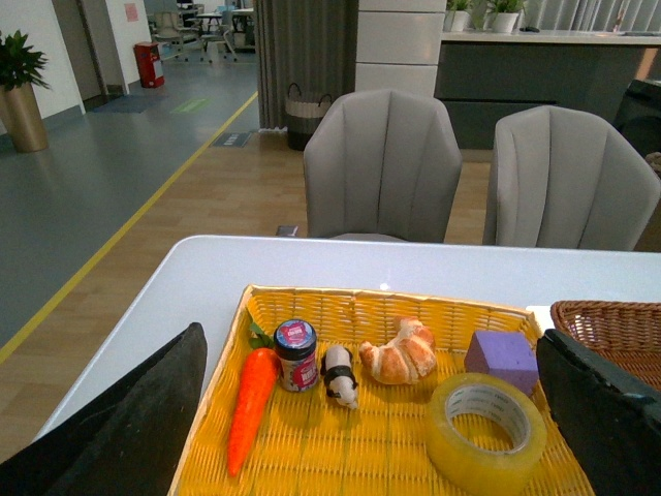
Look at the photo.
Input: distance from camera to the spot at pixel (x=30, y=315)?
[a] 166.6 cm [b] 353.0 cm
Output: a
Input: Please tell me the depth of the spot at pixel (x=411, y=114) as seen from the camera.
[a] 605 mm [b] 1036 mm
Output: b
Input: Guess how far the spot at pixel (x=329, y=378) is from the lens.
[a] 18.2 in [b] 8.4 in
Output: a
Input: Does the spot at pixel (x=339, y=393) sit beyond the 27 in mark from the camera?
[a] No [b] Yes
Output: a
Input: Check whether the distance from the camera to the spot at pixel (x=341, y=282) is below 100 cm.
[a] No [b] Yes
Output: b
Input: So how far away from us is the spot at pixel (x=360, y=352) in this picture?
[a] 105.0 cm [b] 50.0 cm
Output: b
